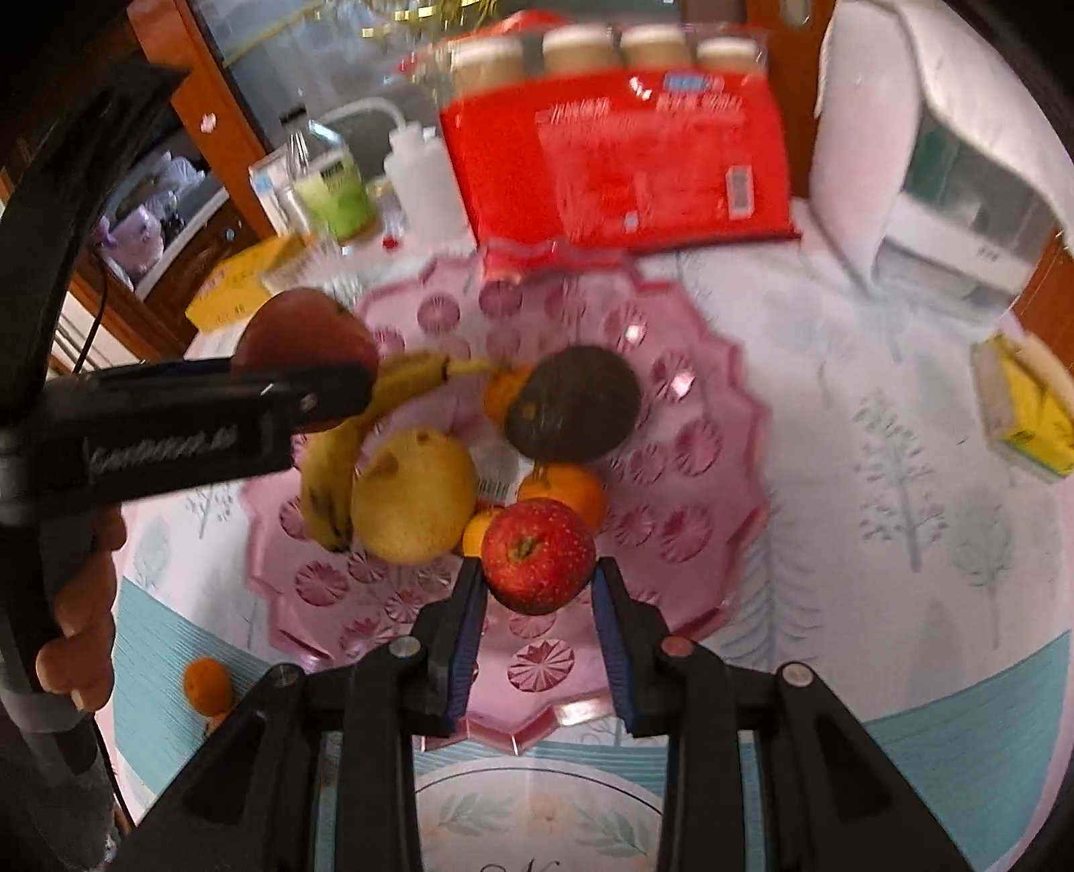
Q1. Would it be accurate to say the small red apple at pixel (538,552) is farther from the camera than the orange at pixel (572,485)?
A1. No.

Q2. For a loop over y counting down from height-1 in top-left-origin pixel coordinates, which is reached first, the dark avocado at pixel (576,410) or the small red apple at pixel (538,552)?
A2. The small red apple.

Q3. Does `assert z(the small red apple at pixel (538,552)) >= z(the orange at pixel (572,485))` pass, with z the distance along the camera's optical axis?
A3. No.

